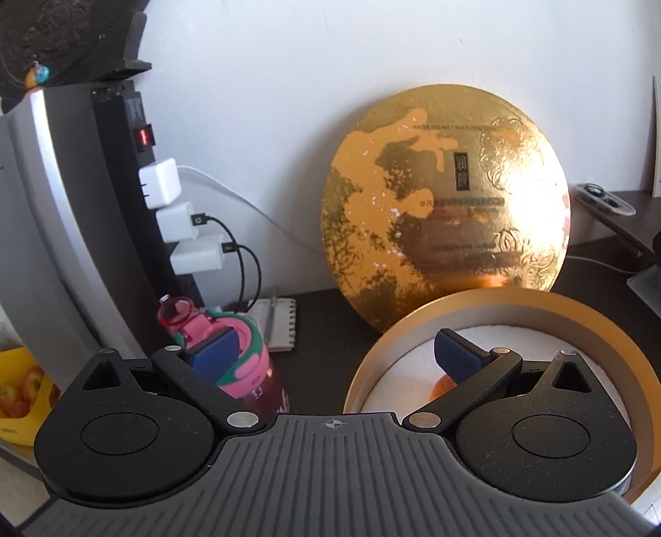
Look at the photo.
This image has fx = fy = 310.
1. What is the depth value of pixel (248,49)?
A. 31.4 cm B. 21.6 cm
A. 31.4 cm
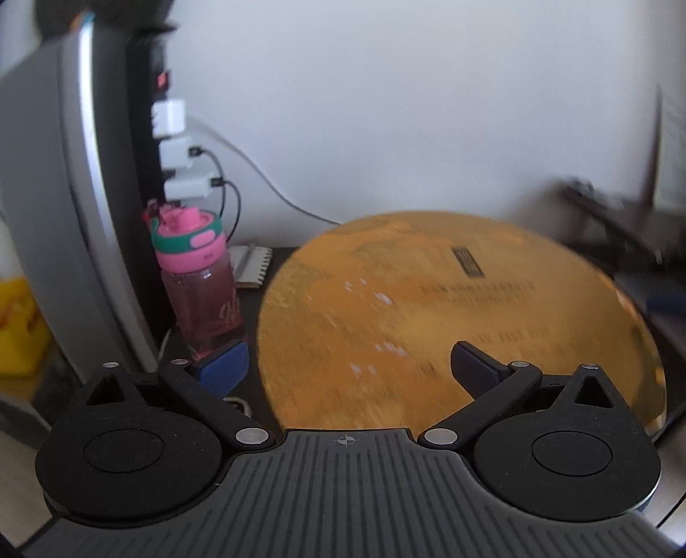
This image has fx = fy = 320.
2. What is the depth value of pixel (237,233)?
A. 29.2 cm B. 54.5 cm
B. 54.5 cm
